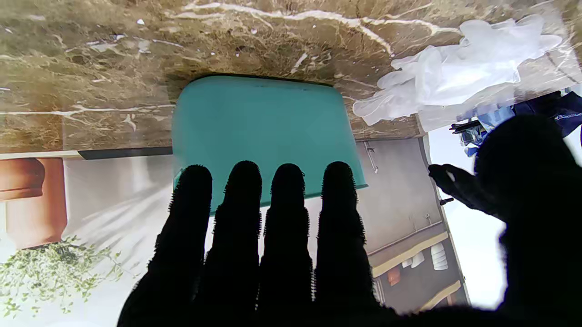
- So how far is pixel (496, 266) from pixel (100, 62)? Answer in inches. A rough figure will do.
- approx. 59 in
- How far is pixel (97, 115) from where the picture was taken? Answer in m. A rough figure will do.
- approx. 0.32 m
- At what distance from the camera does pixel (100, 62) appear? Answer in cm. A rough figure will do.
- approx. 21 cm
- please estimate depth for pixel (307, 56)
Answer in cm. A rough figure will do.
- approx. 27 cm
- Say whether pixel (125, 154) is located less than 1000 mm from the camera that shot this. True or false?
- true
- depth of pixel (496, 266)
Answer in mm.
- approx. 1071 mm
